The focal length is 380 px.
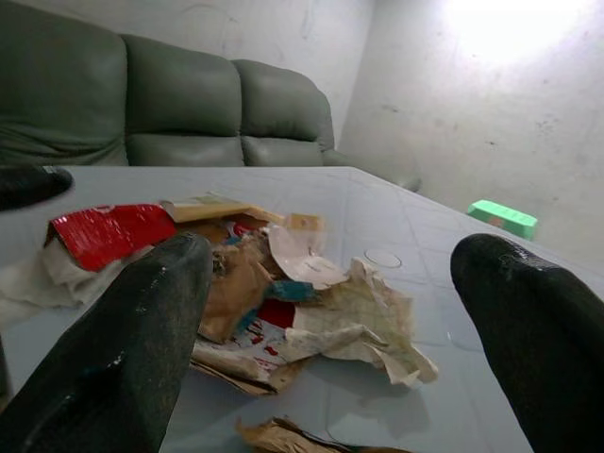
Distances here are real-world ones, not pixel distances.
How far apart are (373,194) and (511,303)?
0.710 metres

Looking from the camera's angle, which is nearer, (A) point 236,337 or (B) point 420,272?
(A) point 236,337

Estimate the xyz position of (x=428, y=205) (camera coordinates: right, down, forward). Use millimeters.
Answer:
(263, -34, 789)

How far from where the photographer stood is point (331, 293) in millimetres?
296

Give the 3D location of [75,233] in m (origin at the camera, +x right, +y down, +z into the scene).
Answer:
(-0.184, 0.010, 0.309)

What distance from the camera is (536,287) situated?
7.1 centimetres

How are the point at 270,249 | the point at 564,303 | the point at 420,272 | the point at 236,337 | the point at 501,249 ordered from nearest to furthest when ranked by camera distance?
the point at 564,303, the point at 501,249, the point at 236,337, the point at 270,249, the point at 420,272

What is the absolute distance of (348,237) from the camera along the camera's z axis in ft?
1.702

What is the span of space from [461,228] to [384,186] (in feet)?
0.711

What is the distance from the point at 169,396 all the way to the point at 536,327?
70mm

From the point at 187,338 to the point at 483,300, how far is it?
6.7 centimetres

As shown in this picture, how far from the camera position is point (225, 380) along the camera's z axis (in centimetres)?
23.0

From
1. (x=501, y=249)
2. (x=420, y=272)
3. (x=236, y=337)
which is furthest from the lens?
(x=420, y=272)

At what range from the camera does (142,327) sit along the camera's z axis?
0.062 m

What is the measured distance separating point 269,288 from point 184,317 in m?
0.193

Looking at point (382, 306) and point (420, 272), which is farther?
point (420, 272)

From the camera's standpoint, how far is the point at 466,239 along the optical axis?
0.334ft

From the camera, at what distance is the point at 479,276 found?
0.089 metres

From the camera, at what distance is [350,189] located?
0.778 m

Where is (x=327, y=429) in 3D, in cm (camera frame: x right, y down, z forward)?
(1.4, 11.8, 21.6)

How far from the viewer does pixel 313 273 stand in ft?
1.024

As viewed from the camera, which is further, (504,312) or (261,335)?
(261,335)

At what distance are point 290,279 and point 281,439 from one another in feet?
0.458
